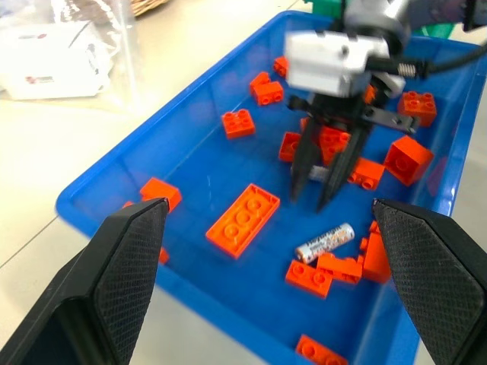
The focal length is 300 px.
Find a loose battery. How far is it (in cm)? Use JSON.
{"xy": [325, 241], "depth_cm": 22.1}
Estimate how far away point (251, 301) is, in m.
0.205
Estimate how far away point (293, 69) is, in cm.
17.9
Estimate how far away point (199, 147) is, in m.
0.305
